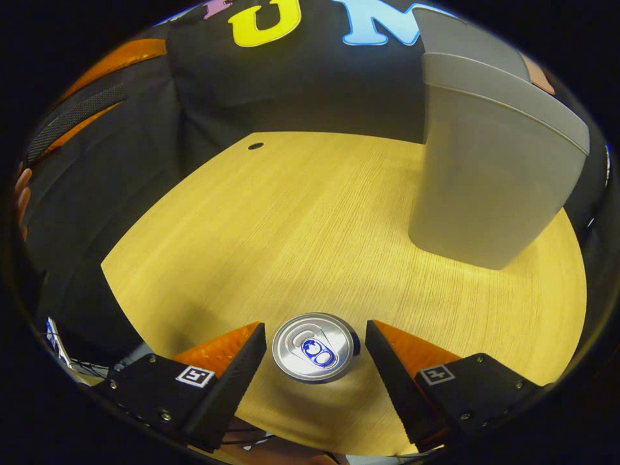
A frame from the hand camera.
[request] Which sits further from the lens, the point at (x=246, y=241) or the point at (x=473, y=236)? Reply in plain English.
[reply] That's the point at (x=246, y=241).
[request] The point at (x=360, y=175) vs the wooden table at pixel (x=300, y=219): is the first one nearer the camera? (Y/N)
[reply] N
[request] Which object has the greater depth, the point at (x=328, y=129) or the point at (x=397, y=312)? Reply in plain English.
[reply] Looks like the point at (x=328, y=129).
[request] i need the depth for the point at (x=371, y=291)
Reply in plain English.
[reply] About 22.8 centimeters.
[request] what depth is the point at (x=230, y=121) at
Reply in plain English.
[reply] The point at (x=230, y=121) sits about 63.7 centimeters away.
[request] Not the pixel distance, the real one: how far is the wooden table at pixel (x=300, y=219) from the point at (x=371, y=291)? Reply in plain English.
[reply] About 16.9 centimeters apart.
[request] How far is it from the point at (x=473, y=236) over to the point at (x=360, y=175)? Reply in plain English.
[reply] Best guess: 26.2 centimeters.
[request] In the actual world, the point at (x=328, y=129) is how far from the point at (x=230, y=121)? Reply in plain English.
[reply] Roughly 38.3 centimeters.
